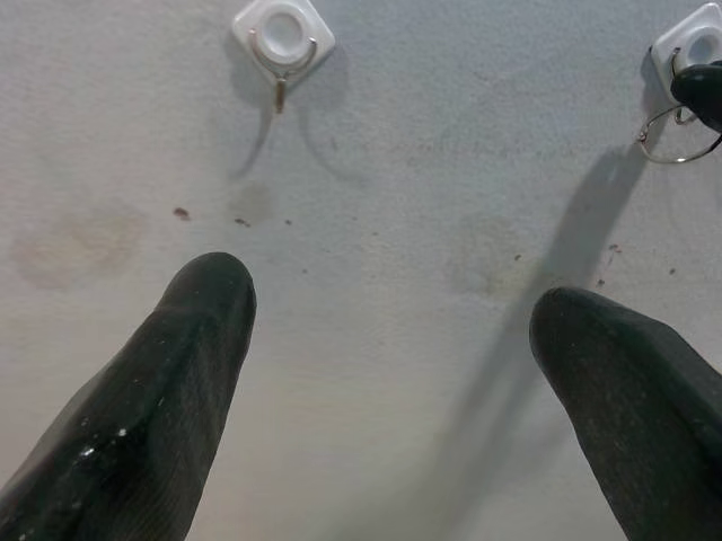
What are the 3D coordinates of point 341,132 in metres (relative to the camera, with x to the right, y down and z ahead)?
(-0.014, -0.079, 0.257)

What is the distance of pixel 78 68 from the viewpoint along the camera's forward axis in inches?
9.36

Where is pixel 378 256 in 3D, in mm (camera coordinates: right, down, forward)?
(7, -10, 288)

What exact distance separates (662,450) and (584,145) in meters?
0.240

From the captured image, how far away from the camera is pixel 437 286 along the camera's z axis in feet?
0.982

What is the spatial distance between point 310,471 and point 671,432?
13.21 inches

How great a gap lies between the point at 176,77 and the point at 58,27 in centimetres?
6.0

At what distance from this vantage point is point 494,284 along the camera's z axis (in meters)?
0.301

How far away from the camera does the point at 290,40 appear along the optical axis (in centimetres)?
23.8

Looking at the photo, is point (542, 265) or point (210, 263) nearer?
point (210, 263)

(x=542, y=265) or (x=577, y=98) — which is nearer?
(x=577, y=98)

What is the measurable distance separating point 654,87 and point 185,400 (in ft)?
0.971

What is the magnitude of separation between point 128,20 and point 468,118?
185mm

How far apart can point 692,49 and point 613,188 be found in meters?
0.084

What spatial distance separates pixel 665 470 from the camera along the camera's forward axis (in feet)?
0.208

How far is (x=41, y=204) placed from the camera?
0.868ft

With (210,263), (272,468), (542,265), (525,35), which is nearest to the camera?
(210,263)

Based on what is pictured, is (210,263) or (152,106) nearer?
(210,263)

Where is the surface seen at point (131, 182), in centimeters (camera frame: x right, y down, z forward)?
(-13.5, -5.2, 26.2)

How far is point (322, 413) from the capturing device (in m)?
0.336

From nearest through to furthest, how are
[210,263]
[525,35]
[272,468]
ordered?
[210,263] → [525,35] → [272,468]

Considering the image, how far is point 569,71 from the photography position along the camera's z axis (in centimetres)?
25.1

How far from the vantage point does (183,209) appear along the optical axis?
0.886 feet
